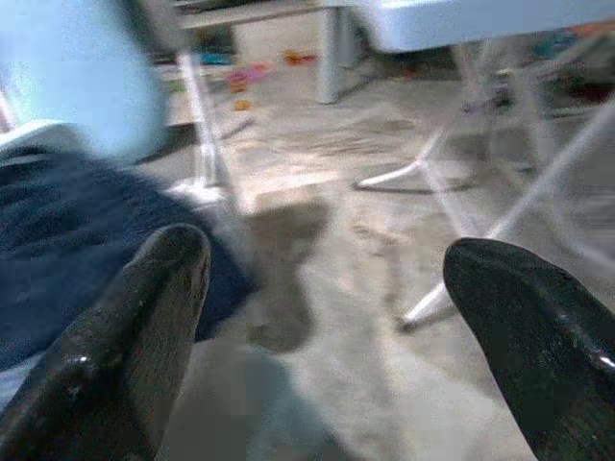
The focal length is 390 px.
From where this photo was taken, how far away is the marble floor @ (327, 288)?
102.5 cm.
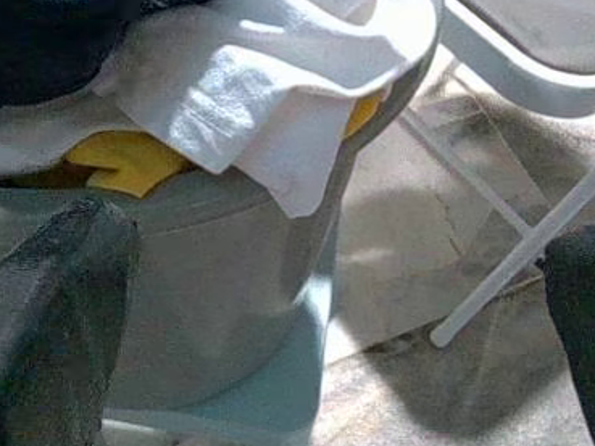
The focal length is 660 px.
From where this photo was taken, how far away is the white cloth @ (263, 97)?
19.5 cm.
